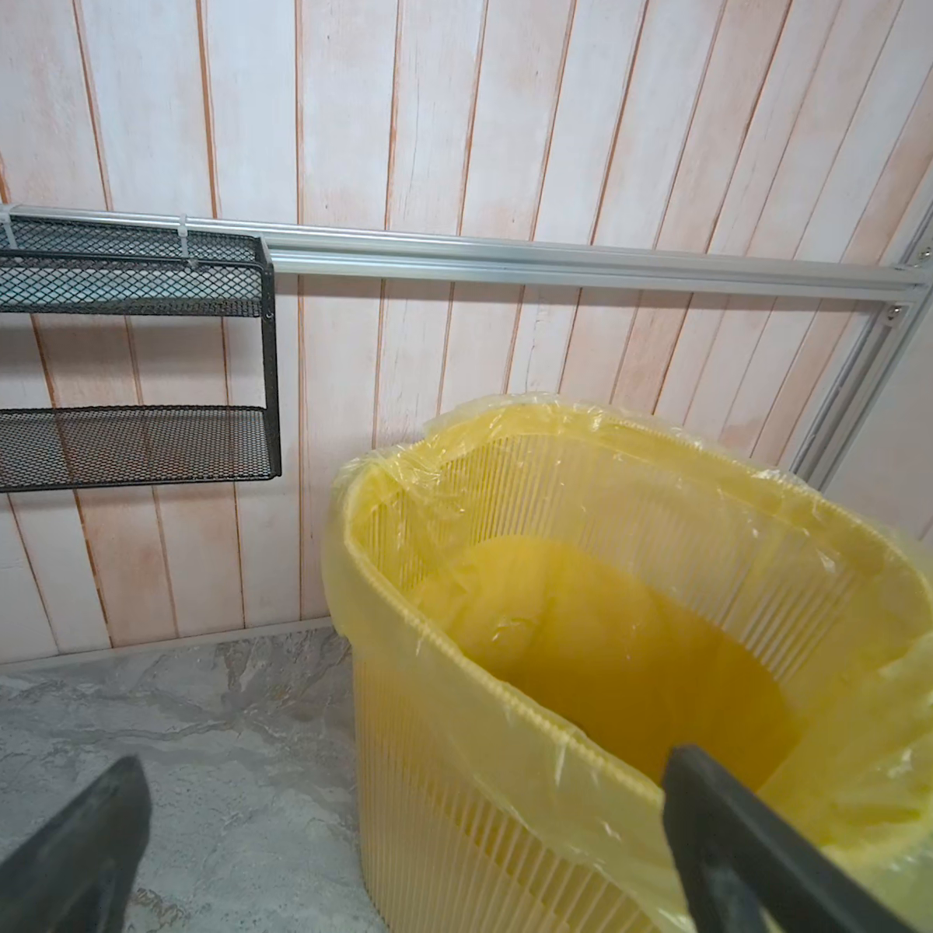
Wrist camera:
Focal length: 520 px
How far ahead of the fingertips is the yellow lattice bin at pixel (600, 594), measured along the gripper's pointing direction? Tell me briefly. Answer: Roughly 253 mm ahead of the tips.
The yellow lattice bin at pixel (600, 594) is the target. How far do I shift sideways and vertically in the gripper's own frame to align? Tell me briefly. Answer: You'd move 145 mm right and 164 mm down.
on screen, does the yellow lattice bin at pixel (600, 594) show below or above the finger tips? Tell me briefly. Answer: The yellow lattice bin at pixel (600, 594) appears above the finger tips in the photo.
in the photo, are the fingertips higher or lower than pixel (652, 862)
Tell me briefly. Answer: In the photo, the fingertips appear higher than pixel (652, 862).
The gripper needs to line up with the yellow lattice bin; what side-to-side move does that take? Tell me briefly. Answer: My estimate is 145 mm right.
